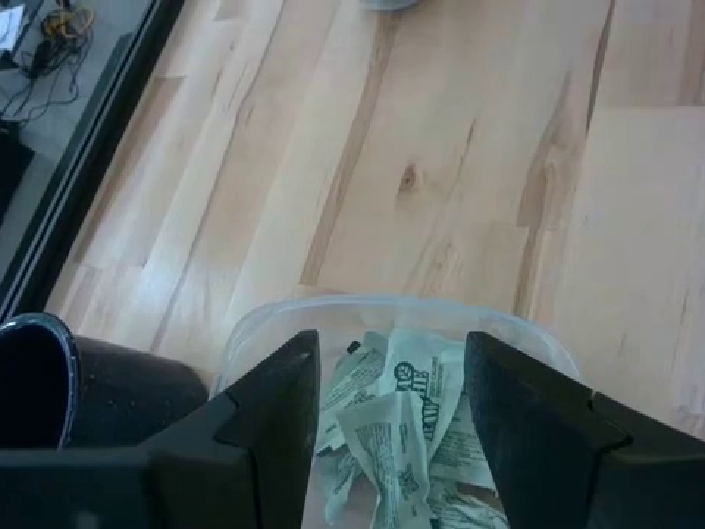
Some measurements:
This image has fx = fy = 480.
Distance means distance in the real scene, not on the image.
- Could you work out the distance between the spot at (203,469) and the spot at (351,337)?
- 19.5 centimeters.
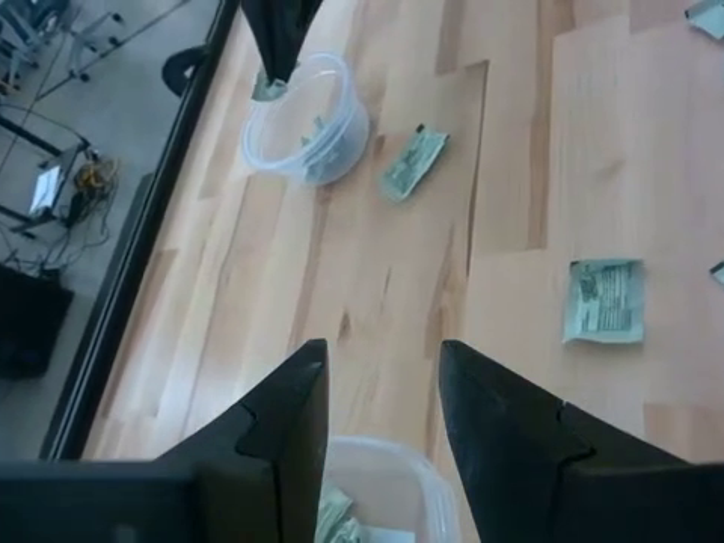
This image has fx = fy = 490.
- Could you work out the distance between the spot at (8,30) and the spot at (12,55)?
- 19.4 centimeters.
